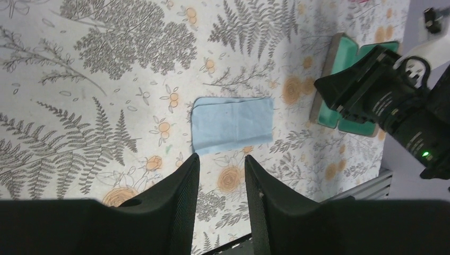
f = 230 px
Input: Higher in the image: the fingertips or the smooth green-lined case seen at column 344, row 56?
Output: The smooth green-lined case seen at column 344, row 56 is higher in the image.
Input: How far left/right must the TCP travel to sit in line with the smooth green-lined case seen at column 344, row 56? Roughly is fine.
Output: 21 centimetres to the right.
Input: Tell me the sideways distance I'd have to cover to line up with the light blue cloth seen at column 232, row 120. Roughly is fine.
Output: Best guess: 1 centimetre to the right.
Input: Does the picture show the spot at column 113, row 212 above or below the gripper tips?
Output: In the picture, the spot at column 113, row 212 is below the gripper tips.
